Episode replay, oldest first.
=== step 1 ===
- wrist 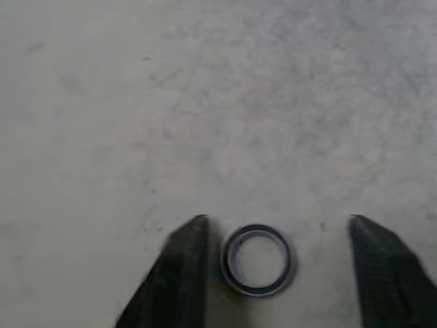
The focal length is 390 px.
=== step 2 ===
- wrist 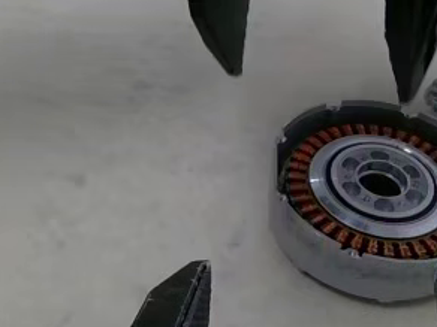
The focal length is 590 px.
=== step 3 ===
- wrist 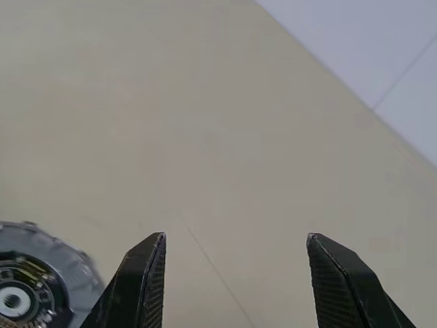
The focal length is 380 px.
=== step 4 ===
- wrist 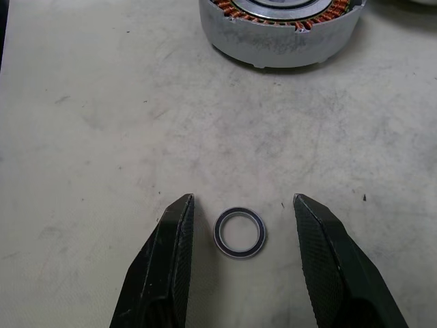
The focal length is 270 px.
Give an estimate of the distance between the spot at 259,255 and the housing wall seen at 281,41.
approximately 9.3 centimeters
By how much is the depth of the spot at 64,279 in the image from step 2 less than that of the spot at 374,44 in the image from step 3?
25.4 centimeters
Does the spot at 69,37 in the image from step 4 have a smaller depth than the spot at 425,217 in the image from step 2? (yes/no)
yes
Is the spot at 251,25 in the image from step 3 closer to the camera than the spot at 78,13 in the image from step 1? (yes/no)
no
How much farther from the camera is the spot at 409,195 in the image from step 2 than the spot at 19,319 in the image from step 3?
6.1 centimeters
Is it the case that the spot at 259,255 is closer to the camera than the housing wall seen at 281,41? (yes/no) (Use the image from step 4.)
yes
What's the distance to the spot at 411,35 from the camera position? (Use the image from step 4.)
approximately 15.4 centimeters
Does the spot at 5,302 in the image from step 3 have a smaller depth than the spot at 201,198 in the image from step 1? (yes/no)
no
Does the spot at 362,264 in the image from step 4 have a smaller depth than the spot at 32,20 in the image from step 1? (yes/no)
yes
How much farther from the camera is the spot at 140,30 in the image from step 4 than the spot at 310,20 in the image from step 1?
2.6 centimeters
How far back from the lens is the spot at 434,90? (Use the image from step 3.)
approximately 44.0 centimeters
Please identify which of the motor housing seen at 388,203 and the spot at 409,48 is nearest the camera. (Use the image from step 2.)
the spot at 409,48
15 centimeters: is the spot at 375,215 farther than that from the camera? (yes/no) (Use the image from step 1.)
no
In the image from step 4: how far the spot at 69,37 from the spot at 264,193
approximately 15.2 centimeters
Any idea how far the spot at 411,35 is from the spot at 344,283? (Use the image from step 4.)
approximately 16.0 centimeters
